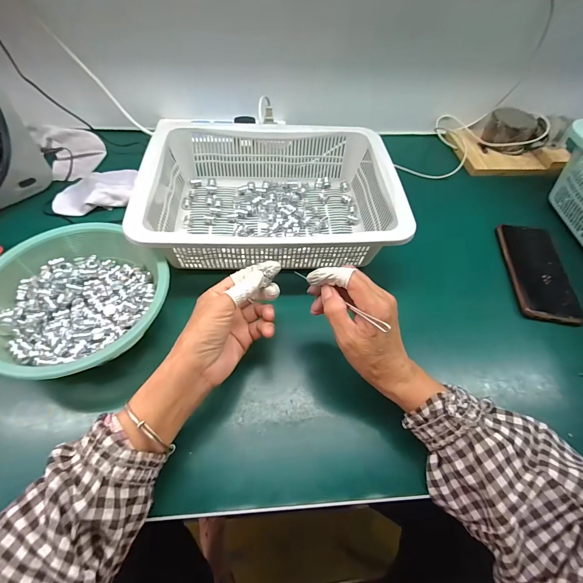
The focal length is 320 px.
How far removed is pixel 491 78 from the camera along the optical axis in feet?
1.958

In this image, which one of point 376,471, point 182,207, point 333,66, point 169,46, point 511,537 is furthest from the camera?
point 333,66

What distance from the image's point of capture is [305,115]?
0.772 meters

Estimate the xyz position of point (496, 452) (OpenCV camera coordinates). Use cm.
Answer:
(16.7, 13.0, 26.5)

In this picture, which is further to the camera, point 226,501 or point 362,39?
point 362,39

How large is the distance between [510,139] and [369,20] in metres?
0.363

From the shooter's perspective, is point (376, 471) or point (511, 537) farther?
point (376, 471)

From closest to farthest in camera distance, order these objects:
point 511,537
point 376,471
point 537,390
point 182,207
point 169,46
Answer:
point 511,537 < point 376,471 < point 537,390 < point 182,207 < point 169,46

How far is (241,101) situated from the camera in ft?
2.401

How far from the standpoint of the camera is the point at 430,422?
0.927 feet

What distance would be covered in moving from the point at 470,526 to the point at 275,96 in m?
0.825

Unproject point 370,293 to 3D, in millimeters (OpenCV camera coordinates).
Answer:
(68, 2, 274)

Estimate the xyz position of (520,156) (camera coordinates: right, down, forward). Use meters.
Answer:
(0.440, -0.260, 0.619)

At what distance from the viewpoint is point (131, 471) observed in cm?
24.0

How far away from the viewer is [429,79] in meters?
0.658

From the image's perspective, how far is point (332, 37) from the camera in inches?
26.10

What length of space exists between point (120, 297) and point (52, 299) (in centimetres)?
7.0

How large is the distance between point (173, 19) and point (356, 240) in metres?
0.565

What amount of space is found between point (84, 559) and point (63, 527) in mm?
35

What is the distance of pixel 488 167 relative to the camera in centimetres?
59.0

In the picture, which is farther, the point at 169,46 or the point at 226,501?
the point at 169,46

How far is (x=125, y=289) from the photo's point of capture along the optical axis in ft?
1.275

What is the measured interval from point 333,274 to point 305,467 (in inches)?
7.26
